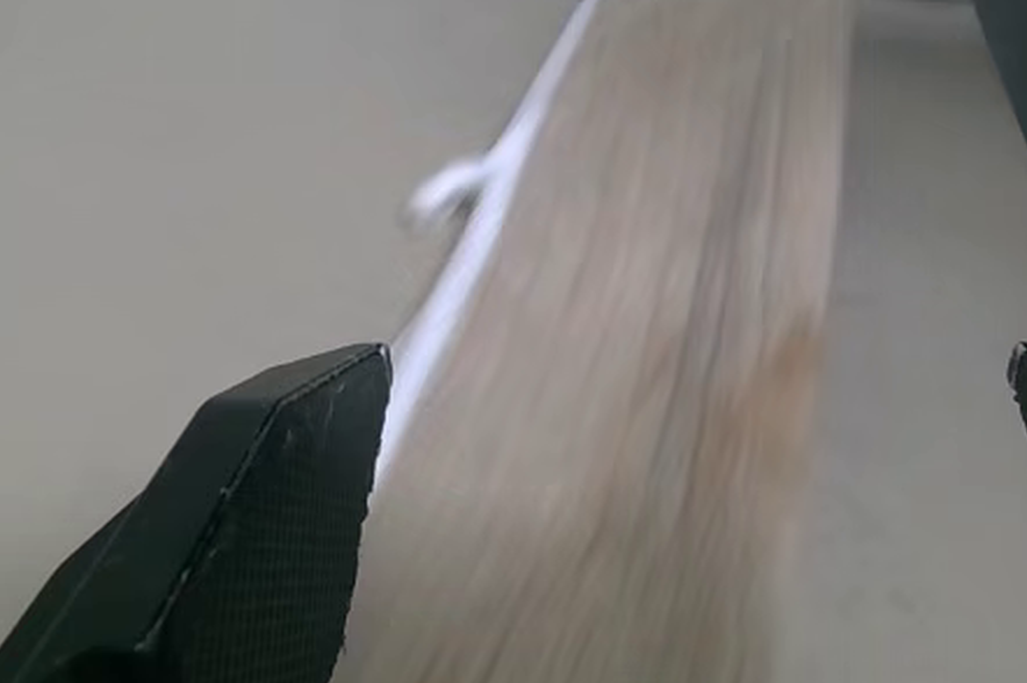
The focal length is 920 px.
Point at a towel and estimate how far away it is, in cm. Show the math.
Pixel: (661, 324)
Edge pixels: (424, 302), (813, 382)
Apparent span = sqrt((813 - 424)^2 + (382 - 302)^2) = 397 px
True span ≈ 10.9 cm
Distance = focal length * true span / apparent span = 920 * 10.9 / 397 = 25.3 cm
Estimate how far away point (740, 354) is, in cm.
25.0
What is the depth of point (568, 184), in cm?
29.8
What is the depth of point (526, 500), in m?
0.210
